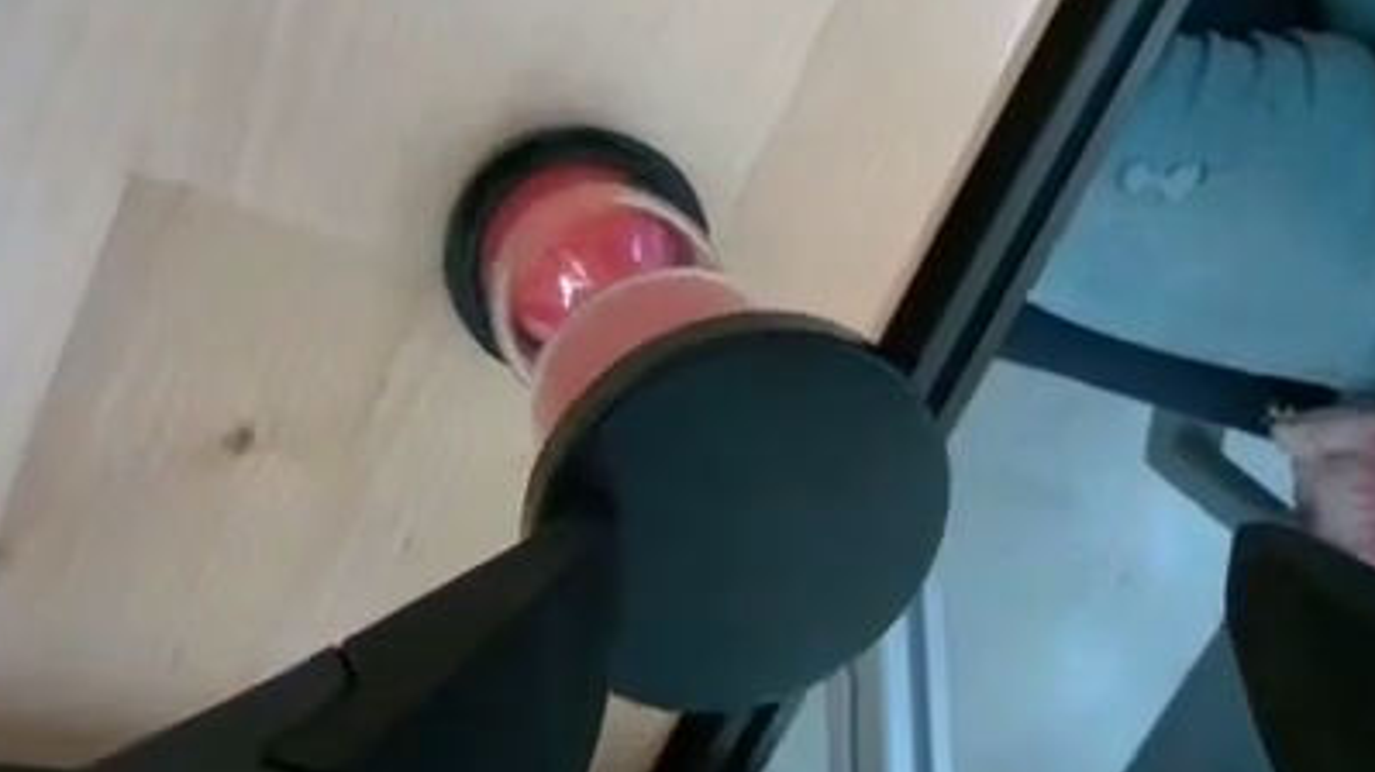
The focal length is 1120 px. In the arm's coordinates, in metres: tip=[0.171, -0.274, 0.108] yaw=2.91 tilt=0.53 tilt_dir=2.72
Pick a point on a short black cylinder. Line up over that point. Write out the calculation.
Short black cylinder: pixel (732, 504)
Spot straight below the gripper: (840, 493)
Error right in the image ≈ -0.012 m
Error up in the image ≈ 0.001 m
Image right, in the arm's axes = (cos(yaw), sin(yaw)) = (cos(2.91), sin(2.91)) = (-0.973, 0.230)
Image up, in the arm's axes = (-sin(yaw), cos(yaw)) = (-0.230, -0.973)
Move = error right × image right + error up × image up = -0.012 × (-0.973, 0.230) + 0.001 × (-0.230, -0.973) = (0.011, -0.004) m
New position = tip + move = (0.171, -0.274) + (0.011, -0.004) = (0.182, -0.278) m
Length of the move = √(0.011² + (-0.004)²) = 0.012 m
Lined up to begin with (within 0.02 m)? 0.012 < 0.02, so yes
